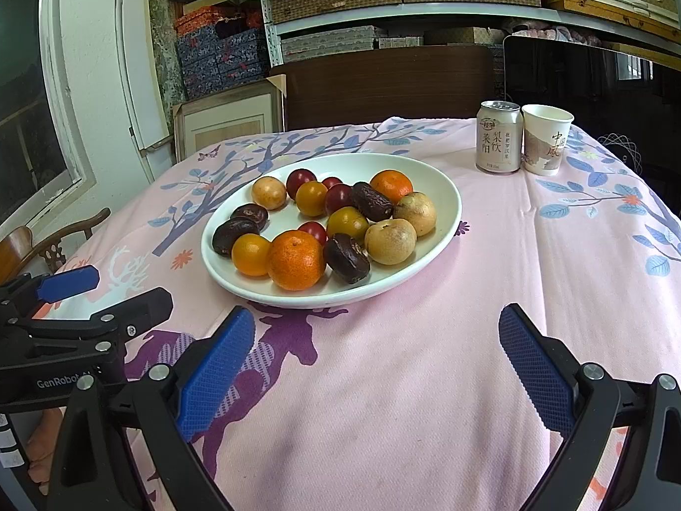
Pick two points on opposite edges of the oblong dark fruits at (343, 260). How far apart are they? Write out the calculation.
True span ≈ 2.5 cm
Opposite edges: (333, 269), (360, 247)
Span in pixels = √((360 - 333)² + (269 - 247)²) = 35 px
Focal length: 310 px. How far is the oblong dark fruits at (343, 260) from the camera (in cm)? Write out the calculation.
Depth = focal length · true span / span in pixels = 310 · 2.5 / 35 = 22.1 cm
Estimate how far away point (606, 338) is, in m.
0.157
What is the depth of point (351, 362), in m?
0.185
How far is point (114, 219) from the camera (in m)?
0.381
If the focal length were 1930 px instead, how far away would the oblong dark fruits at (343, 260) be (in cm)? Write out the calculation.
Depth = focal length · true span / span in pixels = 1930 · 2.5 / 35 = 137.9 cm
